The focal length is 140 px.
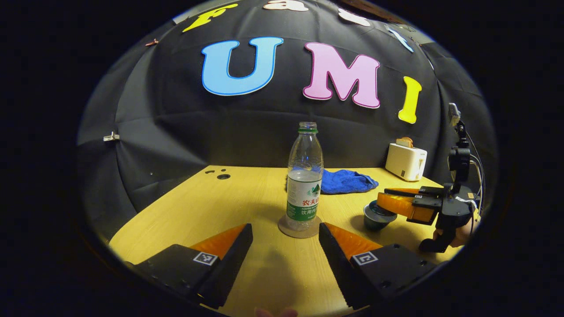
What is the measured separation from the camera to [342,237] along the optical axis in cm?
10.7

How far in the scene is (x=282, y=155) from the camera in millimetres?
579

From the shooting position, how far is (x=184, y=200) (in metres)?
0.329

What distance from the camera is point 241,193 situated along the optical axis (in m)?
0.408

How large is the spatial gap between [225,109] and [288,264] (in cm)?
54.8

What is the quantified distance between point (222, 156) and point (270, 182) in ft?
0.853

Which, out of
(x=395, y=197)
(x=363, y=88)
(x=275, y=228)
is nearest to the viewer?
(x=395, y=197)

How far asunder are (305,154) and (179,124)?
577 millimetres

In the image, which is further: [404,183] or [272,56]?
[404,183]

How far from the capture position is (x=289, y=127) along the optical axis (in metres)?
0.515

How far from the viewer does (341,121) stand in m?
0.512

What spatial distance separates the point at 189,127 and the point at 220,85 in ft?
0.771

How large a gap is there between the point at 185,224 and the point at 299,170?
289 mm

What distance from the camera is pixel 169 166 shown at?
0.553m

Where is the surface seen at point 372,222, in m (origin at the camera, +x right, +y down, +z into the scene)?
(0.170, 0.135, 0.216)

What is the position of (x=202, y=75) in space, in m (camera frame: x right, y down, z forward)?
(-0.324, -0.379, 0.381)

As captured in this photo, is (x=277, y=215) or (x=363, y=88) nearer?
(x=277, y=215)

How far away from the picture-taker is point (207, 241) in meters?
0.093

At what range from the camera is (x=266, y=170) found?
593 millimetres

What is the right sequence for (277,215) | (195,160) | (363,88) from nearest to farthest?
(277,215), (363,88), (195,160)

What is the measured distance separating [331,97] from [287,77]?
0.591 ft

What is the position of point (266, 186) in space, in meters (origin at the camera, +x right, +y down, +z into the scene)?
(-0.062, 0.094, 0.455)

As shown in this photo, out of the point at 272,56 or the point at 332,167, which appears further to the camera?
the point at 332,167
